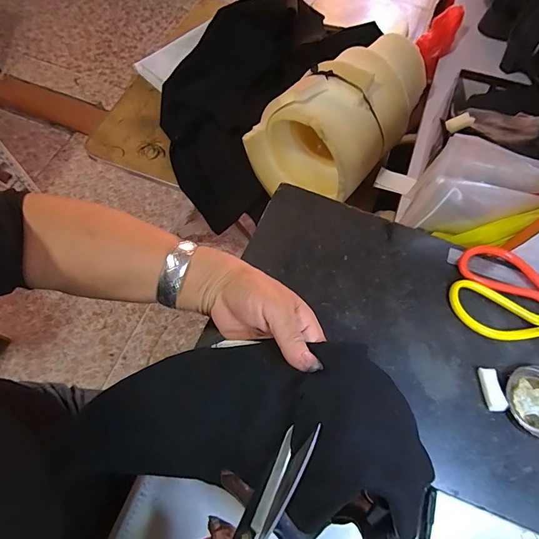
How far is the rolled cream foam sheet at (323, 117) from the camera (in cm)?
69.3
